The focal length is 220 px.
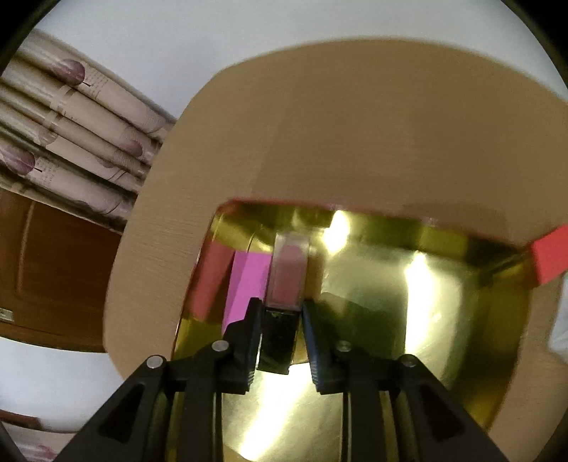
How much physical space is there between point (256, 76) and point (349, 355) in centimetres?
31.4

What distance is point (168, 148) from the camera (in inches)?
10.28

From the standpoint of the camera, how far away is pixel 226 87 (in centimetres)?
25.2

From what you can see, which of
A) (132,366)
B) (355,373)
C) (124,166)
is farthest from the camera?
(124,166)

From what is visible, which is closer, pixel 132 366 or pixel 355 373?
pixel 355 373

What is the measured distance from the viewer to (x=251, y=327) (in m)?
0.090

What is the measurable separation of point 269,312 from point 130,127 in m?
0.703

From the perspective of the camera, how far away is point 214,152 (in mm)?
194

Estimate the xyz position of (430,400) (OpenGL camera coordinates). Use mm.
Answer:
(49, -50, -46)

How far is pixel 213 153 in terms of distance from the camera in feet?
0.638

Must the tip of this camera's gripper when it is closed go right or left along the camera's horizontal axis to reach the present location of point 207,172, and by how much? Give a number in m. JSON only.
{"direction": "left", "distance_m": 0.069}

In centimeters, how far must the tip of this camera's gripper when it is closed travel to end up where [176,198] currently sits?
15.3

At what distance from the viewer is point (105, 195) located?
18.63 inches

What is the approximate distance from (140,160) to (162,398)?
0.721 m

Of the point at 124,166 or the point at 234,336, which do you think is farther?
the point at 124,166

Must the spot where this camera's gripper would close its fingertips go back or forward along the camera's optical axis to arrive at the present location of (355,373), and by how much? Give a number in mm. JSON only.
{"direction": "back", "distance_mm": 69}

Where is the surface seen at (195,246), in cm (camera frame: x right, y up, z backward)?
(-6.6, 0.1, -16.1)

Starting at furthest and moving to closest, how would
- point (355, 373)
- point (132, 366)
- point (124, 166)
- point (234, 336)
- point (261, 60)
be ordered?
1. point (124, 166)
2. point (261, 60)
3. point (132, 366)
4. point (234, 336)
5. point (355, 373)

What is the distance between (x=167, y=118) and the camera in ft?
1.826

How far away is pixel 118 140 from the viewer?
45.5 cm

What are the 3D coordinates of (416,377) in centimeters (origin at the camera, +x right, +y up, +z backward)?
(4.5, -4.3, -5.3)

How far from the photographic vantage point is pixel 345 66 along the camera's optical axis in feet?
0.527

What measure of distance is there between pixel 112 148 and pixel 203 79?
33.3 cm

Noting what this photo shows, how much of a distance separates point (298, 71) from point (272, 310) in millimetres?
244

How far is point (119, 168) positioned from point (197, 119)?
43.9 cm

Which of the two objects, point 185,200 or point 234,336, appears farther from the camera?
point 185,200

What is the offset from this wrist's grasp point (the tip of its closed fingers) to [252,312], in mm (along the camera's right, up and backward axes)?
(-15, 6, 29)
